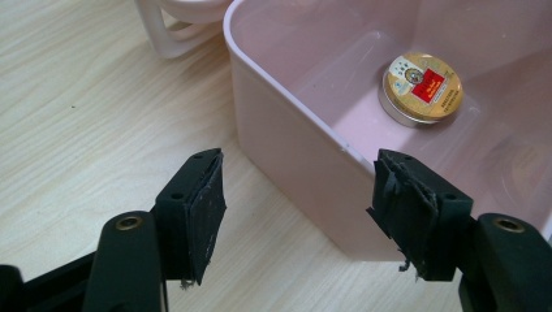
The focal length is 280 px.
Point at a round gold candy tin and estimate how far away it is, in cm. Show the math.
Position in the image: (421, 90)
Edge pixels: (392, 63), (446, 117)
Size in pixels = sqrt((446 - 392)^2 + (117 - 63)^2) = 76 px
Real size ≈ 6.8 cm
Distance from the camera = focal length * real size / size in pixels = 280 * 6.8 / 76 = 25.1 cm
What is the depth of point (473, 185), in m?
0.248
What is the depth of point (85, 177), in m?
0.220
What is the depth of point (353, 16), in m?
0.285
